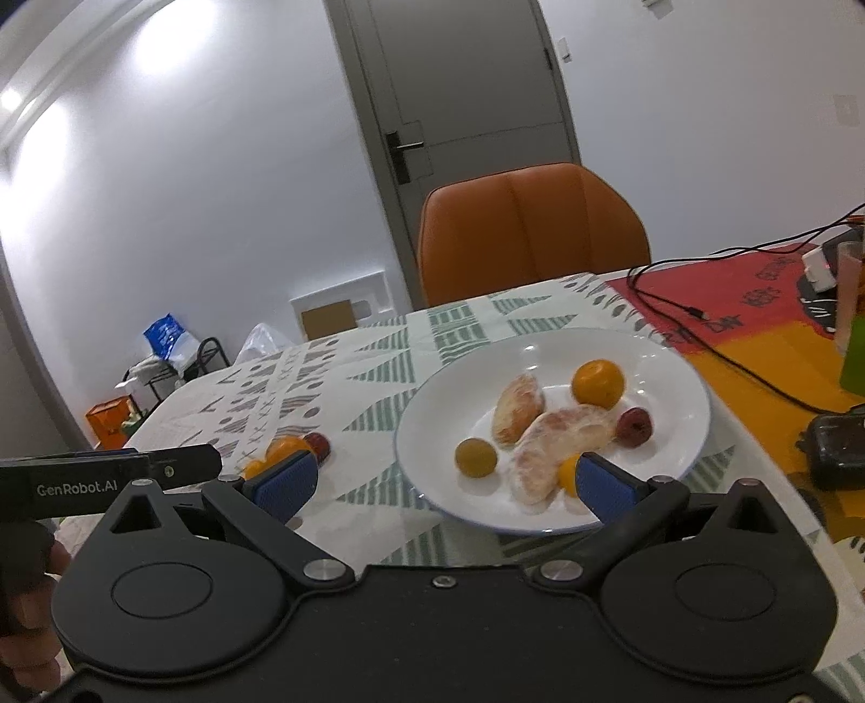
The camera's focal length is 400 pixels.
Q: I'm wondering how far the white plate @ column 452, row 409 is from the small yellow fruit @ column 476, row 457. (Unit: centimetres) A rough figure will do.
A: 6 centimeters.
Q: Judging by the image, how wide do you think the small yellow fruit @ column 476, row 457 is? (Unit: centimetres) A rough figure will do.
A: 3 centimeters.
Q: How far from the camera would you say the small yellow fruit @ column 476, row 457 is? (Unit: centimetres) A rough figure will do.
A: 25 centimeters.
